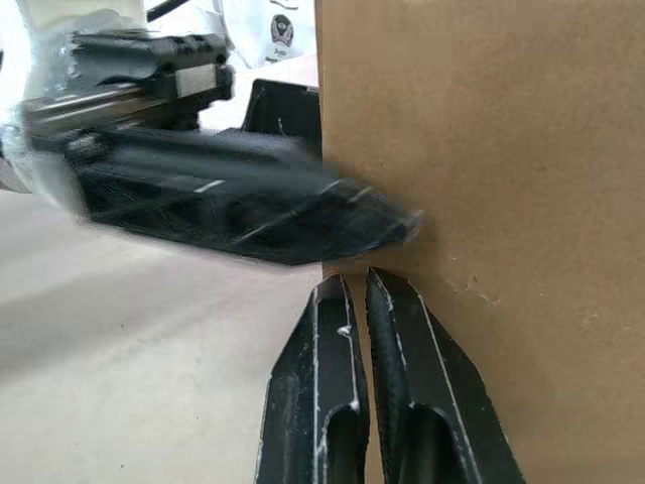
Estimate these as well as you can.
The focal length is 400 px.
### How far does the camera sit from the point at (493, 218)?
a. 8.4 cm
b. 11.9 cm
a

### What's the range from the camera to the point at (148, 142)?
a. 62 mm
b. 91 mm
b

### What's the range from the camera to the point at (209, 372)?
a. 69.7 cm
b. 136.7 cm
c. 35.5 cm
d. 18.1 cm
d

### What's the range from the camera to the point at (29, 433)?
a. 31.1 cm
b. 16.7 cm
b

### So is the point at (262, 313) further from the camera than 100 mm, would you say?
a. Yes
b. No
a

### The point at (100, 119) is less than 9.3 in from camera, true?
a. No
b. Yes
b

